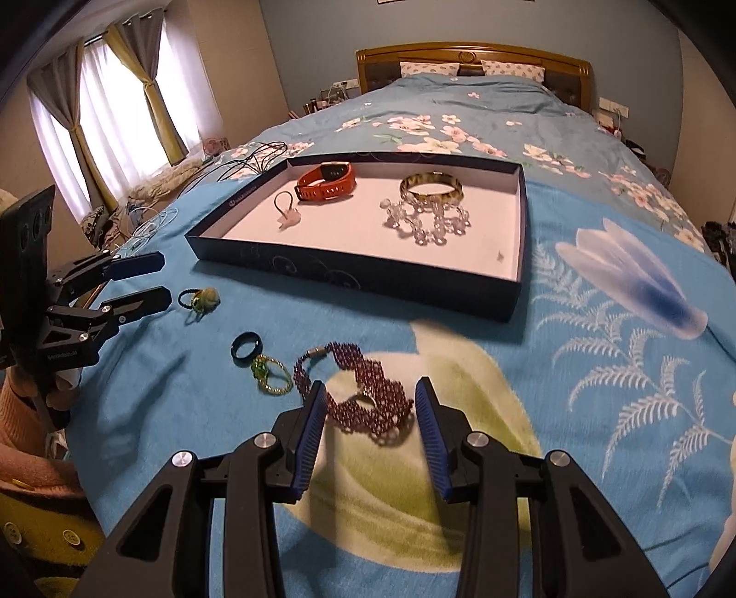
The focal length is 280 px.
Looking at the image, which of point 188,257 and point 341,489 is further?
point 188,257

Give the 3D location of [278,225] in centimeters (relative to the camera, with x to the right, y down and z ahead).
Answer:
(-9.1, -9.4, 26.4)

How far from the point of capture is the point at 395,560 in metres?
0.08

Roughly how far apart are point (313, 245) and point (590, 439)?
234 mm

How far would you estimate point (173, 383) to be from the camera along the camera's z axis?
160 millimetres

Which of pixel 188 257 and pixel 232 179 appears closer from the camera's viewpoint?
pixel 188 257

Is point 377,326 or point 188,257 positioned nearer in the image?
point 377,326

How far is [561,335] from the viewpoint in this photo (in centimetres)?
13.5

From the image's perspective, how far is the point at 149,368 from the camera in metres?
0.17

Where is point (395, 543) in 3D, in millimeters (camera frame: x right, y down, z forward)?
(10, 92, 88)

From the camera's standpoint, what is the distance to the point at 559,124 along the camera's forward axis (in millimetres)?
763

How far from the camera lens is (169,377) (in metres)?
0.16

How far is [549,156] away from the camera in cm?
55.7

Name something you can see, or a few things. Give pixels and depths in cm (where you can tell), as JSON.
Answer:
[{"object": "green-and-yellow ornament ring", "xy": [202, 299]}, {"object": "black ring", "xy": [247, 347]}, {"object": "green bead ring", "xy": [269, 375]}, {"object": "purple beaded bracelet", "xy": [363, 398]}, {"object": "dark blue tray", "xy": [322, 272], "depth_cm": 18.5}]

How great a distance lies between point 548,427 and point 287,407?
0.430 feet

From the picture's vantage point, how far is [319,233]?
238mm

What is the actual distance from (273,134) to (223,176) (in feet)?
1.57

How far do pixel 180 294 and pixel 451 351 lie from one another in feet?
0.79
